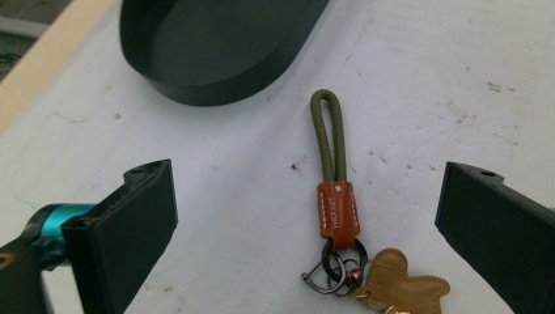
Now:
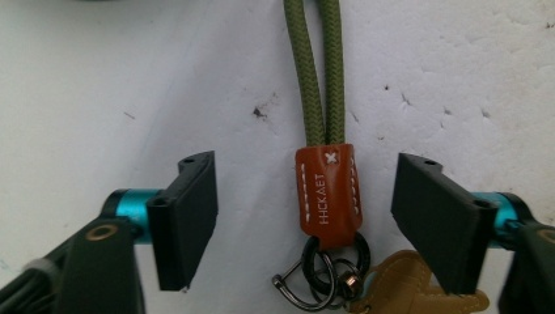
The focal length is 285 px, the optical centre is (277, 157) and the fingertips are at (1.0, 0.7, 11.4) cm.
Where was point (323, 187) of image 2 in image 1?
[333, 205]
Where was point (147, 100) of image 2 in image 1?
[226, 159]
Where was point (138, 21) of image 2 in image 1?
[226, 117]
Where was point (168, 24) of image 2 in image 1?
[243, 119]
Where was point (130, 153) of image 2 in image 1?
[212, 191]
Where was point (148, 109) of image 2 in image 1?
[227, 164]
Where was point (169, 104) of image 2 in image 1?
[240, 161]
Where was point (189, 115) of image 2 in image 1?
[251, 168]
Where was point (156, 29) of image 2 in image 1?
[236, 121]
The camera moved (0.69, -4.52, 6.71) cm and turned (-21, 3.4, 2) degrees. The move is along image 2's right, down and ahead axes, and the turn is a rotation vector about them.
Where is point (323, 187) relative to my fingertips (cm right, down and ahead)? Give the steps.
Match in image 1: (333, 205)
Lens distortion: small
With the camera's turn undone = (333, 205) rotated by (21, -3.4, -2) degrees = (316, 98)
Disparity in y = 98 - 187 = -89 px
Pixels from centre = 98 - 157 = -59 px
Depth = (focal length * move down - pixels from centre * move ahead) / disparity = (285 * (-4.52) - (-59) * 6.71) / (-89) = (-1288.2 - (-395.89)) / (-89) = -892.31 / (-89) = 10.0 cm
Right of the camera = (x - centre x) * depth / focal length = (323 - 277) * 10.0 / 285 = 1.6 cm
Down from the camera = (y - centre y) * depth / focal length = (187 - 157) * 10.0 / 285 = 1.1 cm
From the fingertips = (right, down, depth) - fingertips = (1.6, 1.1, 10.0) - (1.0, 0.7, 11.4) = (0.6, 0.4, -1.4) cm
Between the fingers? yes
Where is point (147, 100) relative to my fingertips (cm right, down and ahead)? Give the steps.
Match in image 1: (226, 159)
Lens distortion: small
With the camera's turn undone = (226, 159) rotated by (21, -3.4, -2) degrees = (202, 51)
Disparity in x = 202 - 147 = 55 px
Pixels from centre = 202 - 277 = -75 px
Depth = (focal length * move right - pixels from centre * move ahead) / disparity = (285 * 0.69 - (-75) * 6.71) / 55 = (196.65 - (-503.25)) / 55 = 699.9 / 55 = 12.7 cm
Right of the camera = (x - centre x) * depth / focal length = (147 - 277) * 12.7 / 285 = -5.8 cm
Down from the camera = (y - centre y) * depth / focal length = (100 - 157) * 12.7 / 285 = -2.5 cm
From the fingertips = (right, down, depth) - fingertips = (-5.8, -2.5, 12.7) - (1.0, 0.7, 11.4) = (-6.8, -3.2, 1.3) cm
Between the fingers? no
